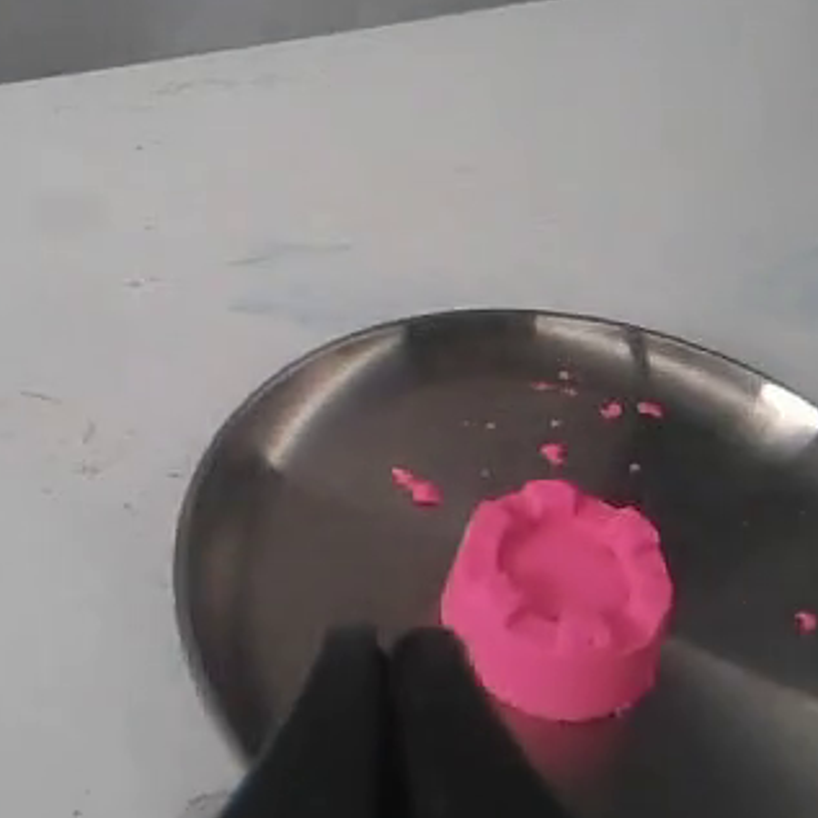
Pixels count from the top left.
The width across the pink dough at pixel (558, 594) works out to 5.9 centimetres.
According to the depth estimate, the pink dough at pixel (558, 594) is 35.8 centimetres from the camera.
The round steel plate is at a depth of 35.3 centimetres.
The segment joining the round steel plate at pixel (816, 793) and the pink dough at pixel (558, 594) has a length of 8.8 centimetres.
